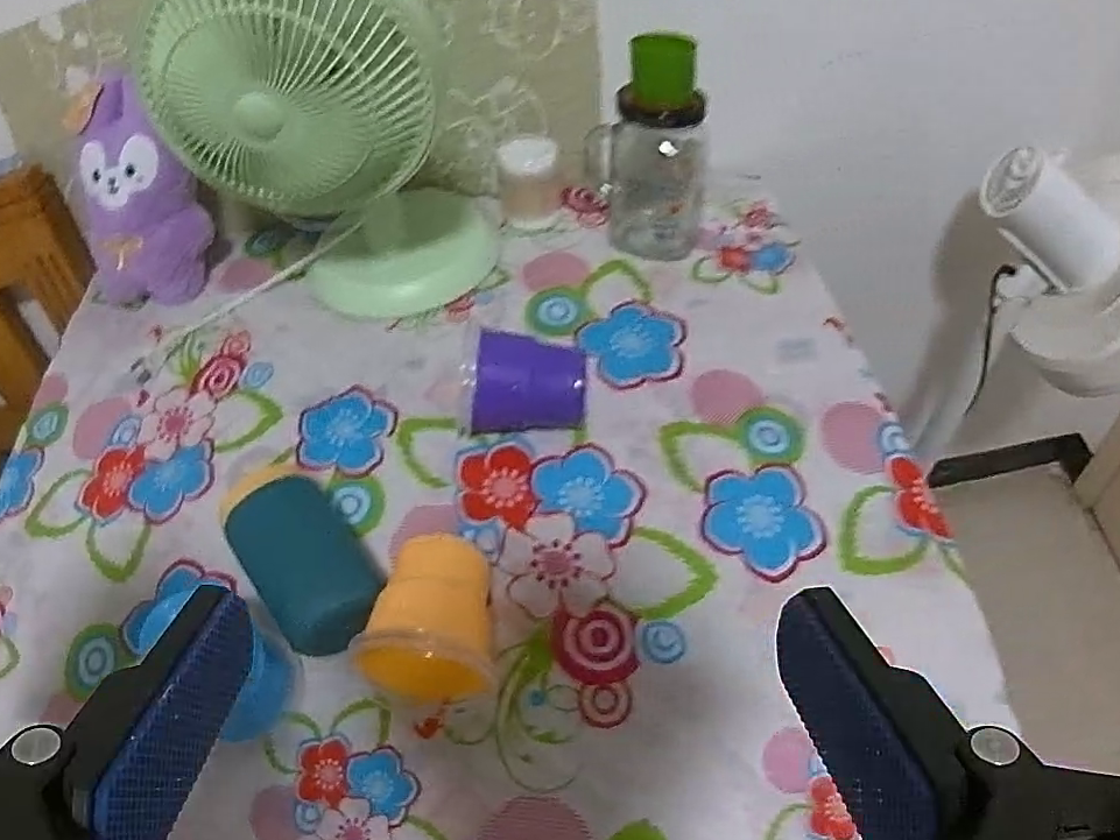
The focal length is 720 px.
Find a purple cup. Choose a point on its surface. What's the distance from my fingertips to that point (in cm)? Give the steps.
Where the fingertips would meet: at (519, 597), depth ≈ 12.9 cm
Purple cup: at (521, 383), depth ≈ 45.1 cm
Ahead = object depth - fingertip depth = 45.1 - 12.9 = 32.2 cm
Right of the fingertips ≈ 0.4 cm
Down from the fingertips ≈ -4.7 cm
Distance = √(ahead² + right² + down²) = √(32.2² + 0.4² + (-4.7)²) = 32.5 cm
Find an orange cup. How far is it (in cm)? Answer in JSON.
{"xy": [424, 647], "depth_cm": 31.5}
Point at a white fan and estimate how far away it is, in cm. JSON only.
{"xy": [1111, 289], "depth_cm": 54.3}
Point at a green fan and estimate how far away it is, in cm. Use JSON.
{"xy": [288, 62], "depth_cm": 37.4}
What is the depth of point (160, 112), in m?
0.43
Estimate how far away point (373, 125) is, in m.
0.41
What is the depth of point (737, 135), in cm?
67.2
